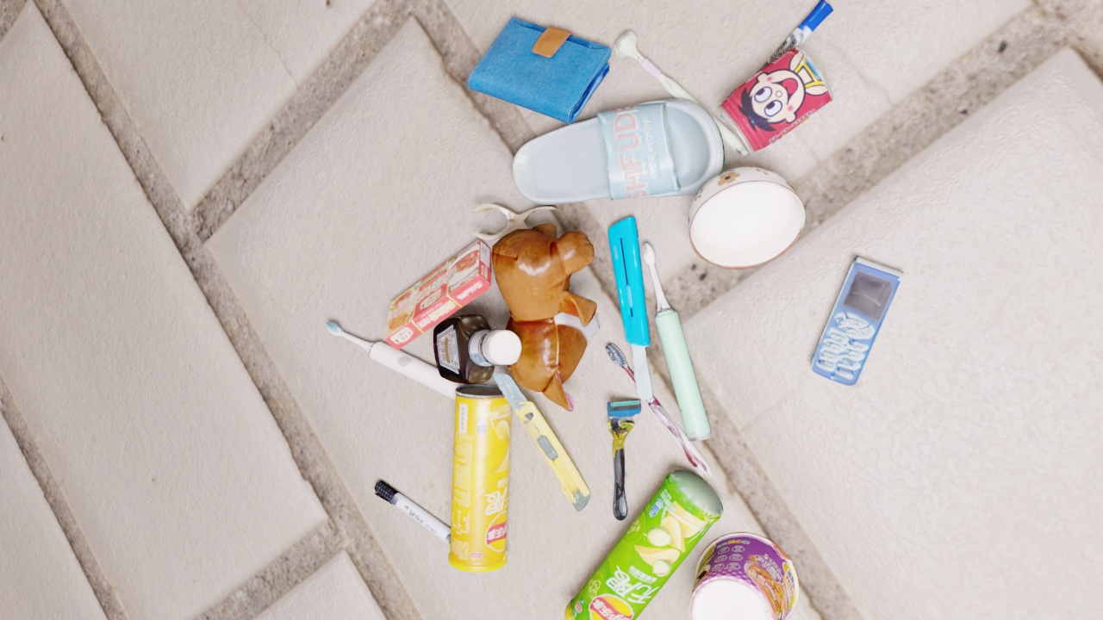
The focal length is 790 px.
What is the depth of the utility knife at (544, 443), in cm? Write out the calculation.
Edge pixels: (499, 366), (586, 506)
Real span across the line of sight ≈ 19.1 cm
Apparent span = √((586 - 499)² + (506 - 366)²) = 165 px
Distance from the camera = focal length × real span / apparent span = 790 × 19.1 / 165 = 91.4 cm
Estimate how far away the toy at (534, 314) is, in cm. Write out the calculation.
Edge pixels: (547, 222), (556, 404)
Real span across the line of sight ≈ 20.2 cm
Apparent span = √((556 - 547)² + (404 - 222)²) = 182 px
Distance from the camera = focal length × real span / apparent span = 790 × 20.2 / 182 = 87.7 cm
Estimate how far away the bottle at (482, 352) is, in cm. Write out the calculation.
Edge pixels: (434, 348), (522, 349)
Real span across the line of sight ≈ 9.8 cm
Apparent span = √((522 - 434)² + (349 - 348)²) = 88 px
Distance from the camera = focal length × real span / apparent span = 790 × 9.8 / 88 = 88.0 cm
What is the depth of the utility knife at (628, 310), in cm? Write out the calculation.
Edge pixels: (620, 219), (645, 401)
Real span across the line of sight ≈ 20.5 cm
Apparent span = √((645 - 620)² + (401 - 219)²) = 184 px
Distance from the camera = focal length × real span / apparent span = 790 × 20.5 / 184 = 88.0 cm
